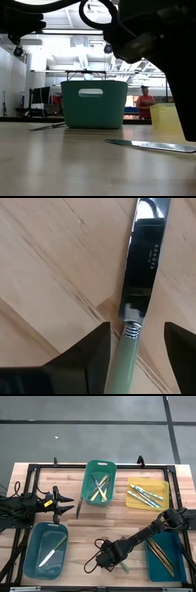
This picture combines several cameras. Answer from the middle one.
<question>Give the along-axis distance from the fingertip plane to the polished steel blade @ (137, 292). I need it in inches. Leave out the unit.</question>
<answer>0.4</answer>
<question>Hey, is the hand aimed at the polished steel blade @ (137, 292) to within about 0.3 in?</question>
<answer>No.</answer>
